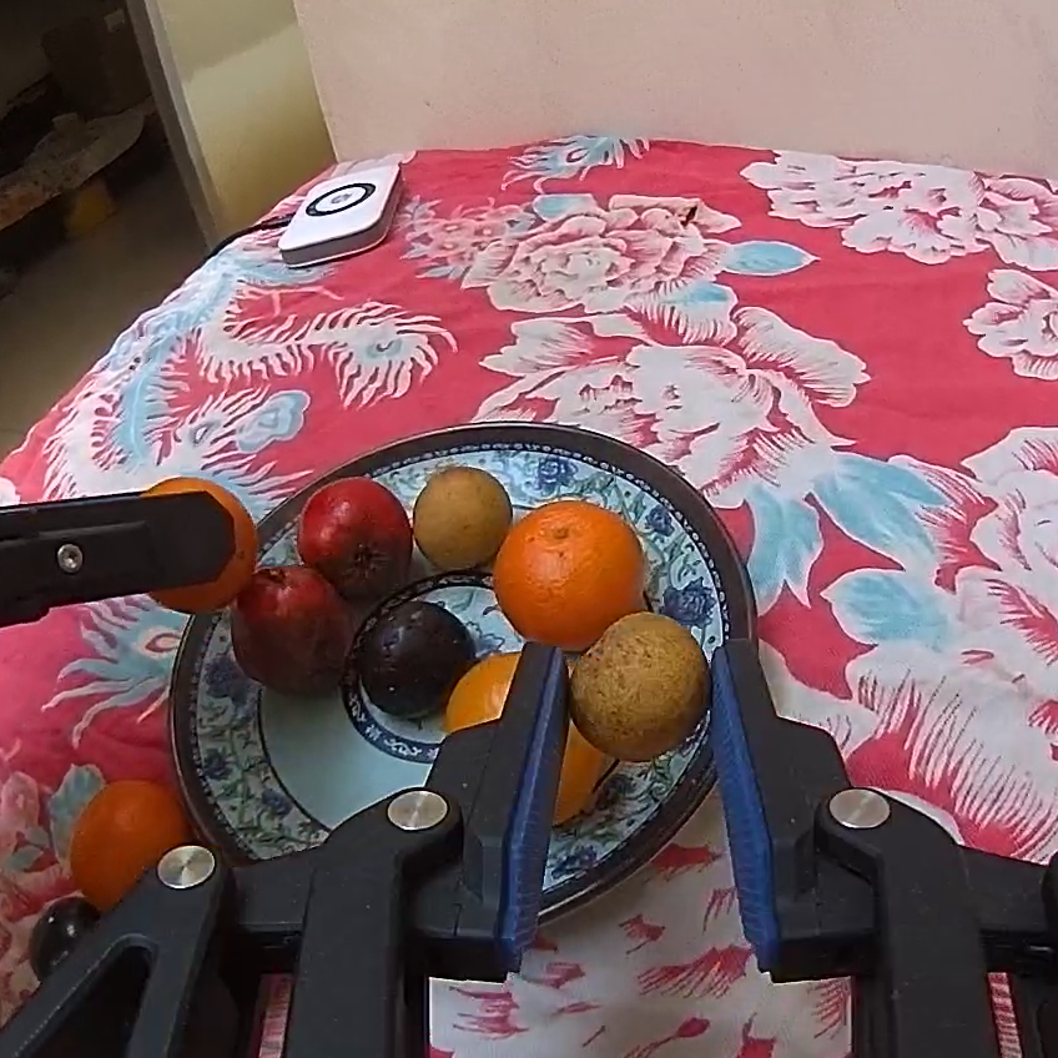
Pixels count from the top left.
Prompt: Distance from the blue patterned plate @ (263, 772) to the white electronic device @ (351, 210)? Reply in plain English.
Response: Between the white electronic device @ (351, 210) and the blue patterned plate @ (263, 772), the distance is 31.2 cm.

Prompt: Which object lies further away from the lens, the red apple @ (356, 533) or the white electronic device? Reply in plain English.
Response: When the red apple @ (356, 533) and the white electronic device are compared by camera distance, the farther is the white electronic device.

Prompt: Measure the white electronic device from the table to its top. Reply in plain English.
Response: The white electronic device rises 1.8 cm from the table.

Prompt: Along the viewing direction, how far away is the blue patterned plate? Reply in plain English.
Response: Relative to the camera, the blue patterned plate sits at a depth of 15.9 cm.

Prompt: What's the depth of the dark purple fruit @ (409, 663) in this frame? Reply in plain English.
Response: The dark purple fruit @ (409, 663) lies at roughly 16.0 cm from the camera.

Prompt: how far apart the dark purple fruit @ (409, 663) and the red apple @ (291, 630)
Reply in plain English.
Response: The distance separating the dark purple fruit @ (409, 663) and the red apple @ (291, 630) is roughly 3.2 cm.

